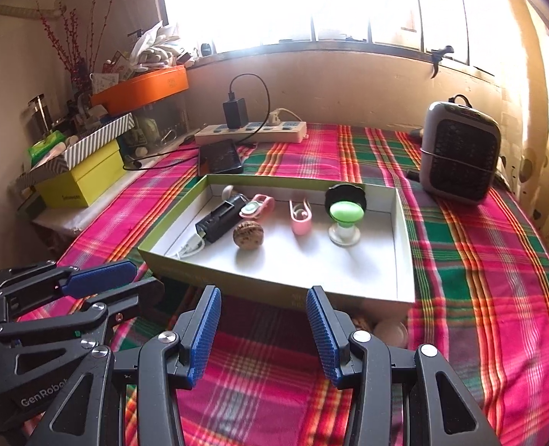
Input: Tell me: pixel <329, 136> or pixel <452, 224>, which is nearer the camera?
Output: pixel <452, 224>
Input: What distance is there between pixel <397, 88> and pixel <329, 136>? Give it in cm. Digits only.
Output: 23.6
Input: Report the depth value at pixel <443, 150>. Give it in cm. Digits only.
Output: 23.3
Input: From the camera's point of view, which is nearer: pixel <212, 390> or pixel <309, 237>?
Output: pixel <212, 390>
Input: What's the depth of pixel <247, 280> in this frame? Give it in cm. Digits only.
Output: 16.7
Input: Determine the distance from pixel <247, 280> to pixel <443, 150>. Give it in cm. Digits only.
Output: 28.1
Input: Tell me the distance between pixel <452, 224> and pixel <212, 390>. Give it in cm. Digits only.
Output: 30.7
